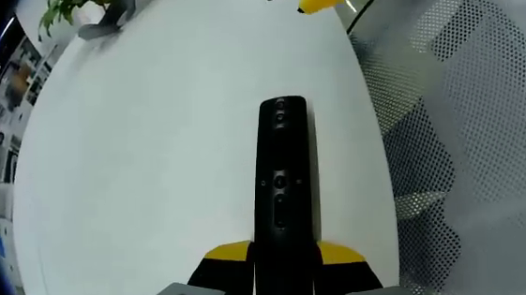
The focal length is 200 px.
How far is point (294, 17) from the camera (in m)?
0.23
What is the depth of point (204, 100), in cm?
17.4
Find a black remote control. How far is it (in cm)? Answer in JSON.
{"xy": [283, 239], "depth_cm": 10.8}
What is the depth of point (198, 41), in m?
0.21
